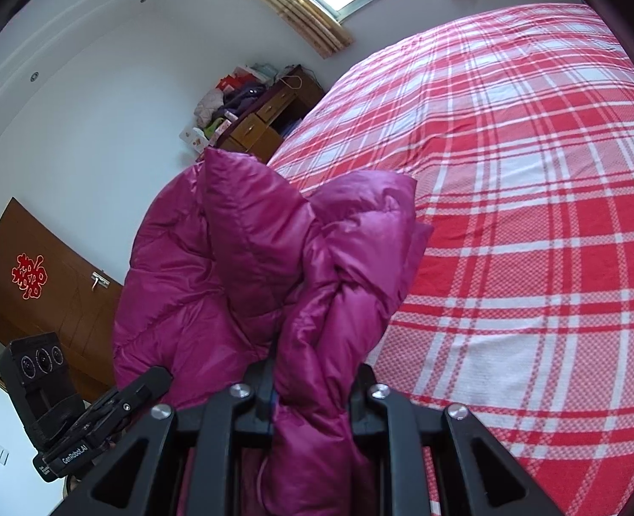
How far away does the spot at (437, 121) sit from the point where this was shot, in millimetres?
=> 336 millimetres or so.
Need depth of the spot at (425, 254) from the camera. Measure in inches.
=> About 8.8 inches.
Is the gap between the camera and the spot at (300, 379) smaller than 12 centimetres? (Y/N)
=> Y
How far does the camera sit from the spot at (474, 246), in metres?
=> Somewhere near 0.193 metres.
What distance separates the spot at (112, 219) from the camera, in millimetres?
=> Maybe 1619 millimetres.
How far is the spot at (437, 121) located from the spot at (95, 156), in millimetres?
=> My estimate is 2390 millimetres.
